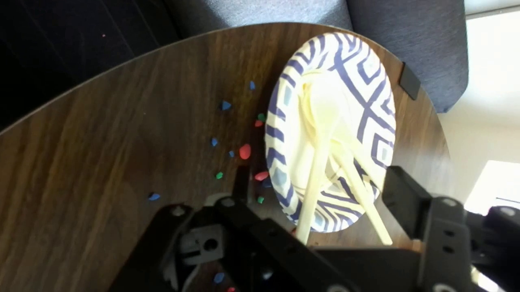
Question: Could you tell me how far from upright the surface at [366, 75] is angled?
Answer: 33 deg

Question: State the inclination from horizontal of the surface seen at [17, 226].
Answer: 0 deg

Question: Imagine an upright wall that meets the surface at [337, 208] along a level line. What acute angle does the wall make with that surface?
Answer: 27 deg

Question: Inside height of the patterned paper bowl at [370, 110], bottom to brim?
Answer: 34mm

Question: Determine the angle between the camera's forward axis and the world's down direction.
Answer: 39 deg

